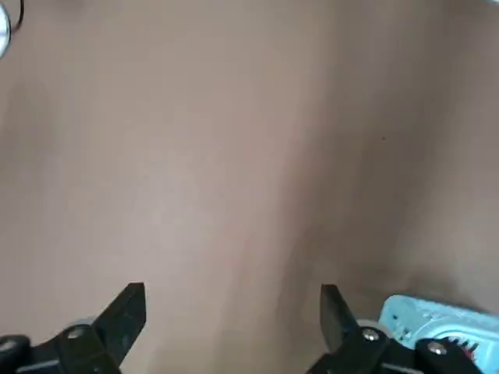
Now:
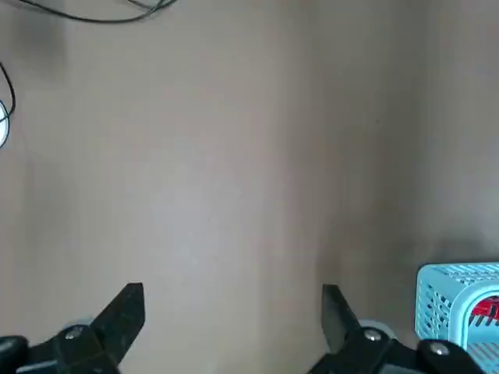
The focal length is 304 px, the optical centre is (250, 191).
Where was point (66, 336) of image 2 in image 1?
on the gripper
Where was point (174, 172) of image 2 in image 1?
[168, 135]
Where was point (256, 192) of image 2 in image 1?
[246, 177]
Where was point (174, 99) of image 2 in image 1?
[188, 61]
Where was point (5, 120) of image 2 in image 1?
[7, 30]
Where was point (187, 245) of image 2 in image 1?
[161, 212]
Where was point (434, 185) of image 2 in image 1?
[423, 217]
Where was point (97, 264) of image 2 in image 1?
[63, 208]
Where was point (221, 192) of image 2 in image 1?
[210, 168]
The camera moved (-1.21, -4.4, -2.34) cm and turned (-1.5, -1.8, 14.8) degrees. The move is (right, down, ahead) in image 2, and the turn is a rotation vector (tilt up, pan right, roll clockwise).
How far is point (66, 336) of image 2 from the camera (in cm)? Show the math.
In image 1: it moves with the camera, so can't triangulate
Estimated depth: about 9.4 cm
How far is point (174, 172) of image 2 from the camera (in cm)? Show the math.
In image 1: (168, 135)
Lens distortion: small
With the camera's turn undone = (168, 135) rotated by (1.5, 1.8, -14.8) degrees = (165, 149)
Parallax in y = 149 - 172 = -23 px
Pixels from centre = 149 - 191 = -42 px
Depth = (focal length * move down - pixels from centre * move ahead) / parallax = (304 * (-4.4) - (-42) * (-2.34)) / (-23) = (-1337.6 - 98.28) / (-23) = -1435.88 / (-23) = 62.4 cm
